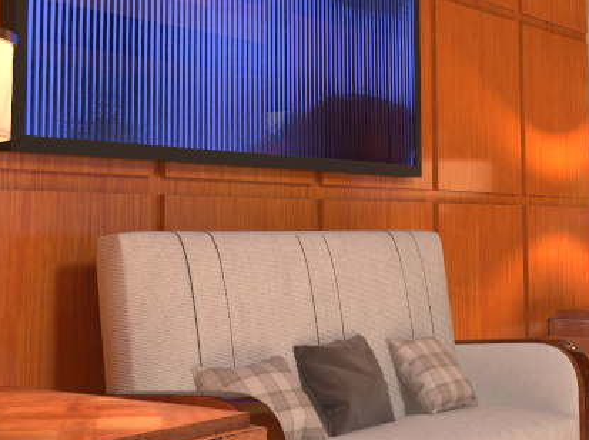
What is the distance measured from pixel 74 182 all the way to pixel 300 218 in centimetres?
100

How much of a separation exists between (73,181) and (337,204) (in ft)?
4.02

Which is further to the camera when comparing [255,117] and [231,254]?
[255,117]

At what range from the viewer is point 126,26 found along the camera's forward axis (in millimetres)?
3335

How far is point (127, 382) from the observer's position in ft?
9.99

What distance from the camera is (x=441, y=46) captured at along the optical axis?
490 centimetres

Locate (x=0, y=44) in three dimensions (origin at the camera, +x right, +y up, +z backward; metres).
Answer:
(-0.47, 0.28, -2.01)

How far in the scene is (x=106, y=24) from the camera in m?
3.27

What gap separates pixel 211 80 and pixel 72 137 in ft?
1.95

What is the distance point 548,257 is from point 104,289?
3.06m

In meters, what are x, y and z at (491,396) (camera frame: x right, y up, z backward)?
(0.64, -0.57, -4.24)

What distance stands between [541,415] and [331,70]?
127 centimetres

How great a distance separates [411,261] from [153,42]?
3.95 ft

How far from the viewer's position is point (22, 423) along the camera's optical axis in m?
2.31

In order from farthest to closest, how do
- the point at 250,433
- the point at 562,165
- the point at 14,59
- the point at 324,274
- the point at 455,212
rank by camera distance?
the point at 562,165 → the point at 455,212 → the point at 324,274 → the point at 14,59 → the point at 250,433

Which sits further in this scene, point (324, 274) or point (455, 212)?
point (455, 212)

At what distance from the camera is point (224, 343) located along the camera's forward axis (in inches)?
129

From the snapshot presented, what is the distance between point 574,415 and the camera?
161 inches

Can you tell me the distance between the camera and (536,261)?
5597 millimetres

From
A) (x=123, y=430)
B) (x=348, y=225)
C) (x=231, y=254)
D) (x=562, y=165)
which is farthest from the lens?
(x=562, y=165)

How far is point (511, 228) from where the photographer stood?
17.7 feet

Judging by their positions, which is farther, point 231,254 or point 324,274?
point 324,274

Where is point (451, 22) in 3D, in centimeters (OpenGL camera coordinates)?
(62, 78, -497)
